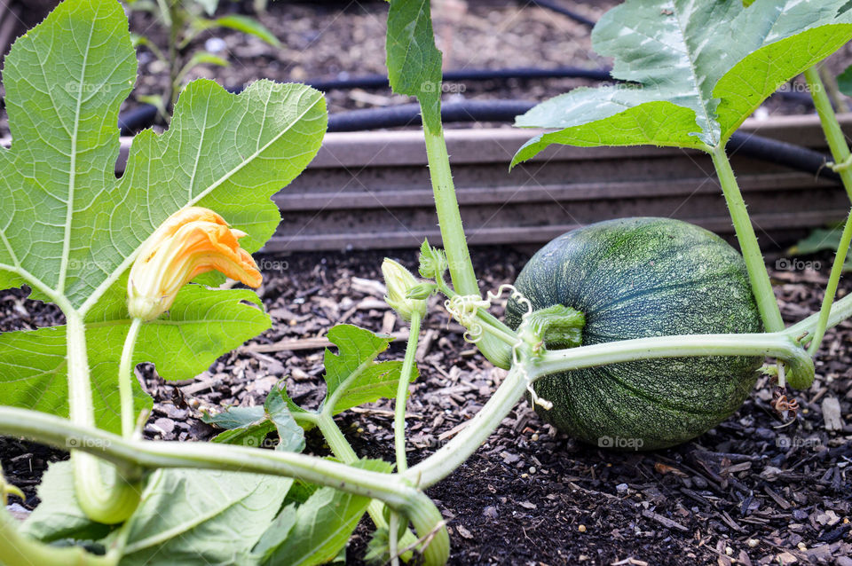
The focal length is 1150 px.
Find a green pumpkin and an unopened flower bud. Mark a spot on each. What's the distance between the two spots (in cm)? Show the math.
Green pumpkin: pixel (643, 307), depth: about 86.3 cm
Unopened flower bud: pixel (401, 290), depth: about 79.7 cm
Gap across the image: about 18.1 cm
Depth gap = 86.3 - 79.7 = 6.6 cm
Distance = sqrt(gap across the image^2 + depth gap^2) = sqrt(18.1^2 + 6.6^2) = 19.3 cm
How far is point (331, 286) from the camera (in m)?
1.145
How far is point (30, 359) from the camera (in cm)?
79.3
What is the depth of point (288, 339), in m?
1.052
